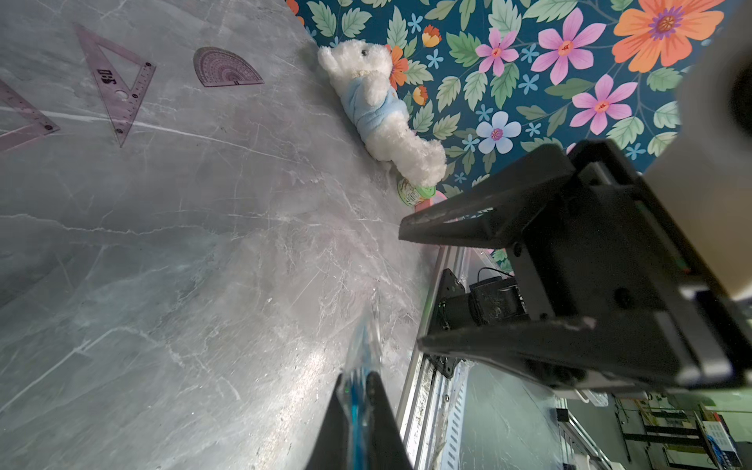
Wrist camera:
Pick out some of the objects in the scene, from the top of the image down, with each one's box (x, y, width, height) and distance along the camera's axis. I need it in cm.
clear triangle ruler: [74, 24, 82, 123]; 27.2 cm
white teddy bear: [318, 40, 128, 146]; 46.6 cm

